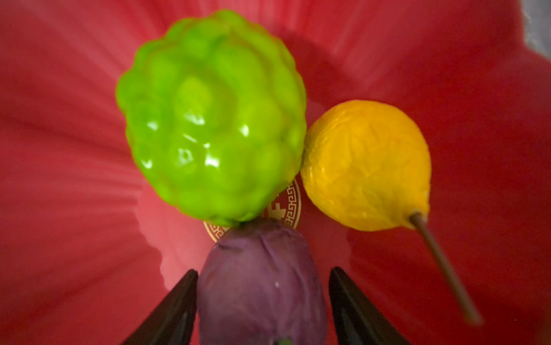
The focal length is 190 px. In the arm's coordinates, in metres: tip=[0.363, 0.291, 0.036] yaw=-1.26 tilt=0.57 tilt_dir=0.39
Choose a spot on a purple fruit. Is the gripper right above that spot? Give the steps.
Purple fruit: pixel (261, 303)
Spot straight below the gripper: (260, 279)
Offset right in the picture: about 0.002 m
Offset up in the picture: about 0.010 m (measured parallel to the ground, though from here the point appears below the landing spot)
Picture right, in the arm's axes = (cos(yaw), sin(yaw)) = (cos(-1.26), sin(-1.26)) = (0.306, -0.952)
Picture up, in the arm's axes = (-sin(yaw), cos(yaw)) = (0.952, 0.306)
Move = offset right * picture right + offset up * picture up = 0.002 * (0.306, -0.952) + 0.010 * (0.952, 0.306) = (0.010, 0.001) m
Goal = tip + move = (0.363, 0.291) + (0.010, 0.001) = (0.373, 0.292) m
Length of the move = sqrt(0.010^2 + 0.001^2) = 0.010 m
Lined up (within 0.02 m)? 0.010 < 0.02, so yes
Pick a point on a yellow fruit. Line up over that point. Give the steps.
Yellow fruit: pixel (366, 161)
Spot straight below the gripper: (260, 279)
Offset right in the picture: about 0.037 m
Offset up in the picture: about 0.049 m
Picture right, in the arm's axes = (cos(yaw), sin(yaw)) = (cos(-1.26), sin(-1.26)) = (0.306, -0.952)
Picture up, in the arm's axes = (-sin(yaw), cos(yaw)) = (0.952, 0.306)
Move = offset right * picture right + offset up * picture up = 0.037 * (0.306, -0.952) + 0.049 * (0.952, 0.306) = (0.058, -0.020) m
Goal = tip + move = (0.363, 0.291) + (0.058, -0.020) = (0.421, 0.271) m
Length of the move = sqrt(0.058^2 + (-0.020)^2) = 0.061 m
Lined up already (within 0.02 m)? 0.061 >= 0.02, so no
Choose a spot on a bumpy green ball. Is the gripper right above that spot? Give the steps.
Bumpy green ball: pixel (211, 94)
Spot straight below the gripper: (260, 279)
Offset right in the picture: about -0.009 m
Offset up in the picture: about 0.062 m
Picture right, in the arm's axes = (cos(yaw), sin(yaw)) = (cos(-1.26), sin(-1.26)) = (0.306, -0.952)
Picture up, in the arm's axes = (-sin(yaw), cos(yaw)) = (0.952, 0.306)
Move = offset right * picture right + offset up * picture up = -0.009 * (0.306, -0.952) + 0.062 * (0.952, 0.306) = (0.056, 0.028) m
Goal = tip + move = (0.363, 0.291) + (0.056, 0.028) = (0.419, 0.319) m
Length of the move = sqrt(0.056^2 + 0.028^2) = 0.063 m
Lined up (within 0.02 m)? 0.063 >= 0.02, so no
